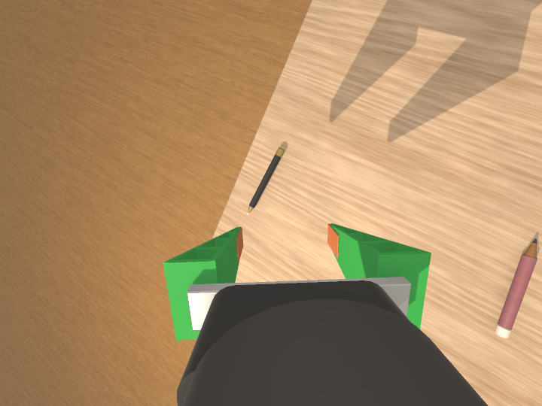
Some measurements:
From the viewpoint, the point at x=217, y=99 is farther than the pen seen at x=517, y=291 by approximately 1.079 m.
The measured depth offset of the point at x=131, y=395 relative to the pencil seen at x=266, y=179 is 1.538 m.
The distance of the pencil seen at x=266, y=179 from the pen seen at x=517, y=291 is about 0.270 m.
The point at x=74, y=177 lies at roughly 1.792 m from the camera.
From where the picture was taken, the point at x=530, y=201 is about 0.193 m away.
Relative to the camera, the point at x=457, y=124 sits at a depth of 0.206 m.
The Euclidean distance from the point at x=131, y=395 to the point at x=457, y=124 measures 2.729 m.
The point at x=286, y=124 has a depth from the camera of 0.261 m.
